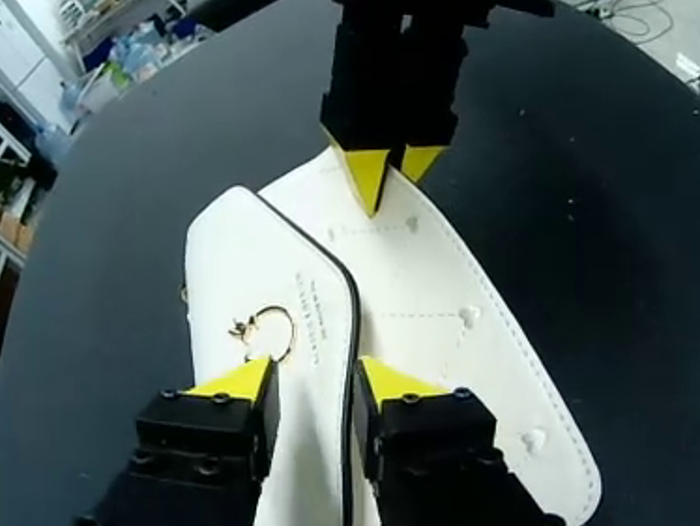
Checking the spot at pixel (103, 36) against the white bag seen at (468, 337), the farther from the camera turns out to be the spot at pixel (103, 36).
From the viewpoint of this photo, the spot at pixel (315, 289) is 160 mm away.
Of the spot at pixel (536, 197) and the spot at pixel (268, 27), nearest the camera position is the spot at pixel (536, 197).
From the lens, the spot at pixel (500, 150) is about 231 mm away.
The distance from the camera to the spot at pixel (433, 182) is 237 mm.
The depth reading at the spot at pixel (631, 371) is 142 mm.
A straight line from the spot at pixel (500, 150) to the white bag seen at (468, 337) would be 147 mm long.
